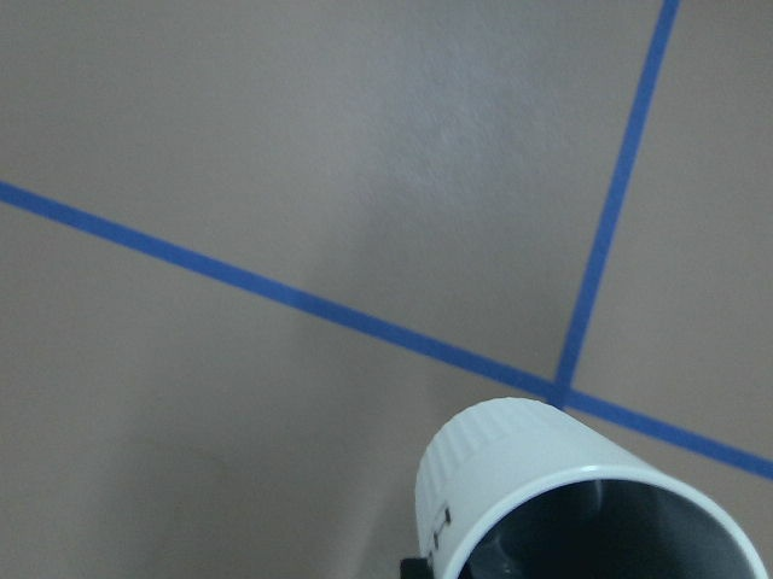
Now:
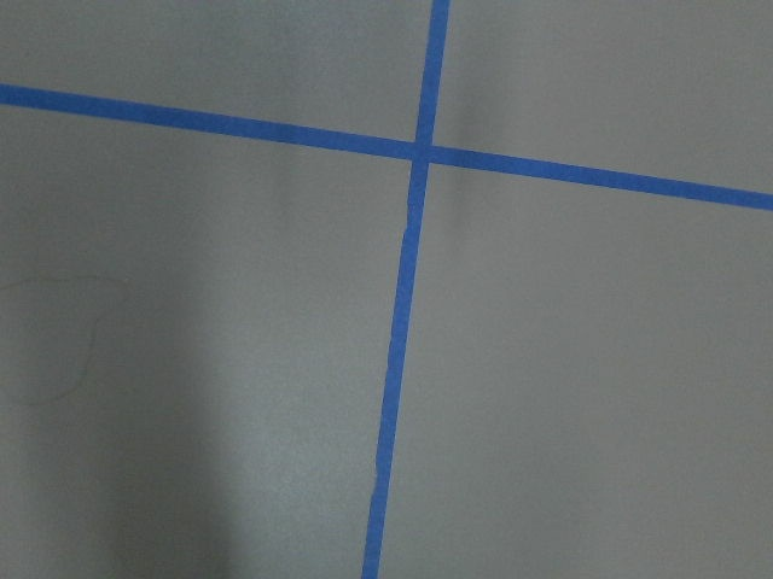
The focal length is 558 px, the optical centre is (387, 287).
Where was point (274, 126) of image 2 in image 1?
[416, 335]
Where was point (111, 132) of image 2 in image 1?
[260, 310]
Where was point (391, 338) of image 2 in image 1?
out of view
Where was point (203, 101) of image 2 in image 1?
[354, 299]
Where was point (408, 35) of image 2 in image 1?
[565, 275]
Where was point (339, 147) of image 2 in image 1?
[476, 370]
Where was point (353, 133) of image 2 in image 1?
[493, 358]
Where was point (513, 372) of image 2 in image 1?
out of view
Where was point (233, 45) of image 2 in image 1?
[396, 253]
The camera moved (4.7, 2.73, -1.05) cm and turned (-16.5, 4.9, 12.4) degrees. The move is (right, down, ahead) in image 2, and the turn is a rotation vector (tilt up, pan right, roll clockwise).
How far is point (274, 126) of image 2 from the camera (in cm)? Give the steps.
In image 1: (416, 335)
Lens distortion: small
Without the rotation = (416, 335) rotated by (16.5, -4.9, -12.4) degrees = (361, 172)
Shift in x = 361 - 274 = 87 px
Pixels from centre = 361 - 387 = -26 px
Depth = (focal length · move right - pixels from centre · move ahead) / shift = (558 · 4.7 - (-26) · (-1.05)) / 87 = (2622.6 - 27.3) / 87 = 2595.3 / 87 = 29.8 cm
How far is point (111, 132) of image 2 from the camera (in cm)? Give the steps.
In image 1: (260, 310)
Lens distortion: small
Without the rotation = (260, 310) rotated by (16.5, -4.9, -12.4) degrees = (196, 180)
Shift in x = 196 - 111 = 85 px
Pixels from centre = 196 - 387 = -191 px
Depth = (focal length · move right - pixels from centre · move ahead) / shift = (558 · 4.7 - (-191) · (-1.05)) / 85 = (2622.6 - 200.55) / 85 = 2422.05 / 85 = 28.5 cm
